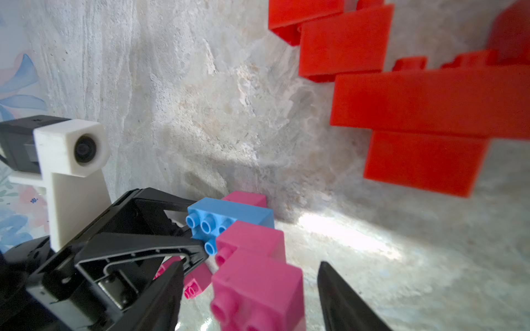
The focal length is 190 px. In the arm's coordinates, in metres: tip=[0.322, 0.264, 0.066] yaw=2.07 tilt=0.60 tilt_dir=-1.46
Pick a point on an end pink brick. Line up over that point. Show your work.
End pink brick: at (258, 286)
Spot straight below the gripper: (254, 271)
Gap right in the image ≈ 0.012 m
Gap up in the image ≈ 0.012 m (measured parallel to the ground, though from here the point appears below the landing spot)
Image right, in the arm's axes = (cos(yaw), sin(yaw)) = (cos(2.07), sin(2.07)) = (-0.479, 0.878)
Image up, in the arm's axes = (-sin(yaw), cos(yaw)) = (-0.878, -0.479)
Move = gap right × image right + gap up × image up = 0.012 × (-0.479, 0.878) + 0.012 × (-0.878, -0.479) = (-0.016, 0.005) m
Goal = tip + move = (0.322, 0.264) + (-0.016, 0.005) = (0.306, 0.269) m
Distance to move = √((-0.016)² + 0.005²) = 0.017 m
Lined up to begin with (within 0.02 m)? 0.017 < 0.02, so yes
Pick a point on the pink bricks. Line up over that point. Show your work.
Pink bricks: at (252, 243)
Spot straight below the gripper: (254, 271)
Gap right in the image ≈ -0.003 m
Gap up in the image ≈ 0.013 m
Image right, in the arm's axes = (cos(yaw), sin(yaw)) = (cos(2.07), sin(2.07)) = (-0.479, 0.878)
Image up, in the arm's axes = (-sin(yaw), cos(yaw)) = (-0.878, -0.479)
Move = gap right × image right + gap up × image up = -0.003 × (-0.479, 0.878) + 0.013 × (-0.878, -0.479) = (-0.010, -0.009) m
Goal = tip + move = (0.322, 0.264) + (-0.010, -0.009) = (0.312, 0.255) m
Distance to move = √((-0.010)² + (-0.009)²) = 0.013 m
Lined up to begin with (within 0.02 m)? 0.013 < 0.02, so yes
